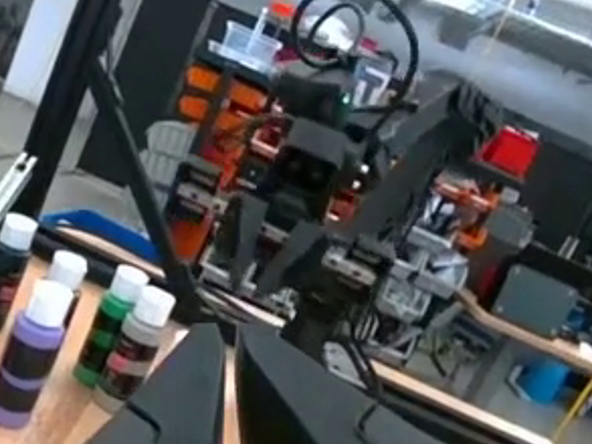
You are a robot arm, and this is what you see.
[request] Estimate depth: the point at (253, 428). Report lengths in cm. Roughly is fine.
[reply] 9 centimetres
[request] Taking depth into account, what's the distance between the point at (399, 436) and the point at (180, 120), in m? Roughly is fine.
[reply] 2.73 metres
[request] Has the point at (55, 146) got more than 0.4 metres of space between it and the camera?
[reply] Yes
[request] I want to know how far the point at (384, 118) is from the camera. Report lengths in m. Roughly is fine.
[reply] 0.68 metres
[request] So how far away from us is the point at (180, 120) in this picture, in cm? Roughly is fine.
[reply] 271 centimetres
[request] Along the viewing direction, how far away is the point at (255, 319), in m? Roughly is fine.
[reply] 0.81 metres
